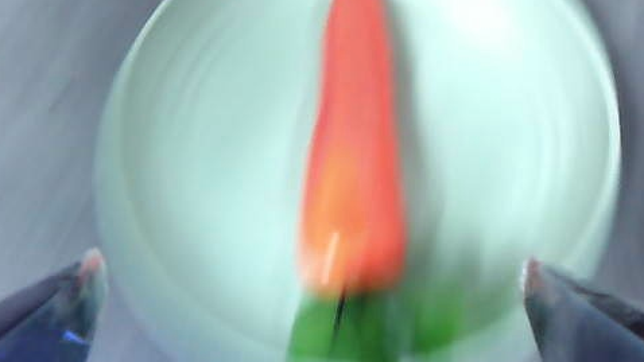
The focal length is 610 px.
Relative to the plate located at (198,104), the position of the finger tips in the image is lower.
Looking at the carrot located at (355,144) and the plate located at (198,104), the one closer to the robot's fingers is the carrot.
